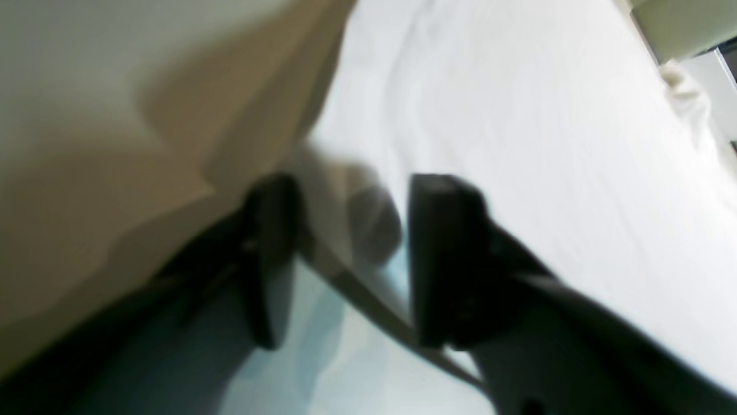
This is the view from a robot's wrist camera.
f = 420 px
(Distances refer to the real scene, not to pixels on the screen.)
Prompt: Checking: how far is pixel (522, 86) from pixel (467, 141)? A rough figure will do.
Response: 0.07 metres

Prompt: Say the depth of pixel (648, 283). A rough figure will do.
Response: 0.25 metres

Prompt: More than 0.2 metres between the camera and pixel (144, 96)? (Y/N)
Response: N

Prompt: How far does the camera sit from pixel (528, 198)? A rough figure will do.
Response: 0.19 metres

